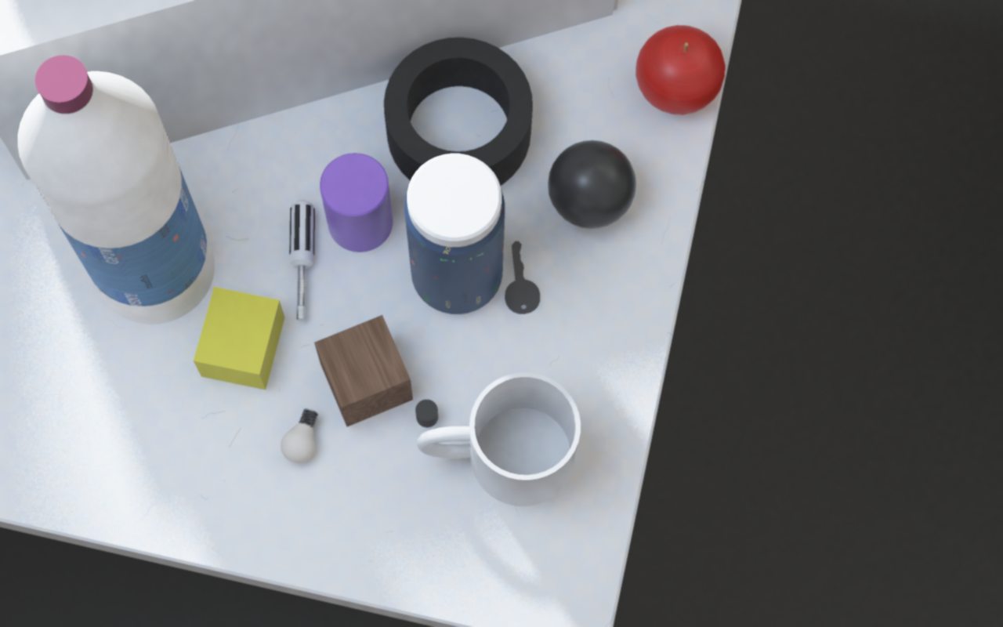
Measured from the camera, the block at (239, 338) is 1.25 m away.
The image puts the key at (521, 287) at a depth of 1.30 m.
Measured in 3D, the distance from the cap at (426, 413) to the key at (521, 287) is 0.12 m.
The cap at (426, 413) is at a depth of 1.25 m.
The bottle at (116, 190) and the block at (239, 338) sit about 0.21 m from each other.
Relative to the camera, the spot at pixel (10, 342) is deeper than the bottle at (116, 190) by 0.21 m.
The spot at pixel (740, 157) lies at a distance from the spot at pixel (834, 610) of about 0.54 m.
